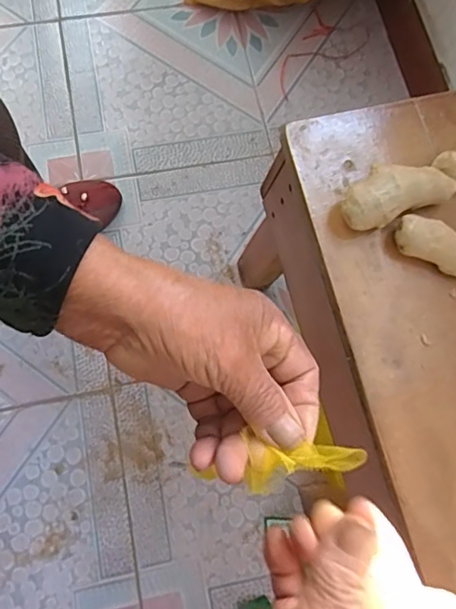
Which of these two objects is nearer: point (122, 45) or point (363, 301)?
point (363, 301)

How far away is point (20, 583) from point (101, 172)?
0.551 metres

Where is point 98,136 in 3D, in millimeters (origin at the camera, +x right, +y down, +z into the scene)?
(-206, -266, 804)

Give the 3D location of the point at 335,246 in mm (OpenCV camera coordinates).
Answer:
(78, -44, 397)

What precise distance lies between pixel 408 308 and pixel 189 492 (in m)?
0.453

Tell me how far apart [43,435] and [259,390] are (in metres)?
0.541

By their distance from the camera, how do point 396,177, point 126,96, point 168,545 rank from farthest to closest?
1. point 126,96
2. point 168,545
3. point 396,177

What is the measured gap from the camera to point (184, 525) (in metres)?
0.733

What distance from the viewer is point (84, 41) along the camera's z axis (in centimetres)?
84.7

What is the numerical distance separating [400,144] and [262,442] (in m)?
0.269

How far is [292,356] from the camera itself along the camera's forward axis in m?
0.284

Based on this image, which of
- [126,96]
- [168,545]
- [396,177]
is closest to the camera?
[396,177]

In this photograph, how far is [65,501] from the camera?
71.3 cm

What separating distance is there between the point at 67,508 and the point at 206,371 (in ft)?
1.795

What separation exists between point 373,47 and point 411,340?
704mm

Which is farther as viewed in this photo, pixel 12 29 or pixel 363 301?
pixel 12 29

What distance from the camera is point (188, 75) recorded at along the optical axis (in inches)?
33.61

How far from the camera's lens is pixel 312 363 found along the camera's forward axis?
290 millimetres

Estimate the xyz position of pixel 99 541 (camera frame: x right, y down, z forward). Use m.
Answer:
(-0.163, 0.291, 0.711)

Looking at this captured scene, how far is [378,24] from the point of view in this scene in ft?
3.001

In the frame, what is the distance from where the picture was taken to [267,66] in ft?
2.873

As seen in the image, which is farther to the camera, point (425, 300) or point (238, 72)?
point (238, 72)

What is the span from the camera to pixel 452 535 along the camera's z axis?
378mm
